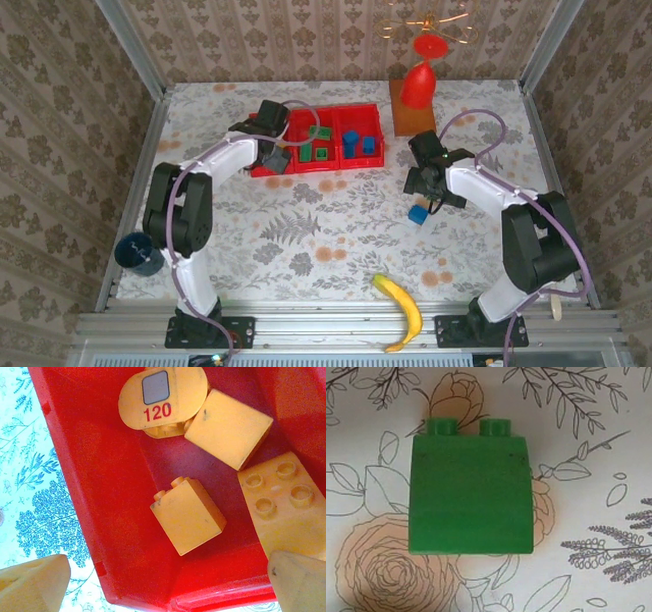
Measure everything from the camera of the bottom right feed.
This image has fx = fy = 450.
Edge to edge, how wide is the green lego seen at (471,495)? 3.2 cm
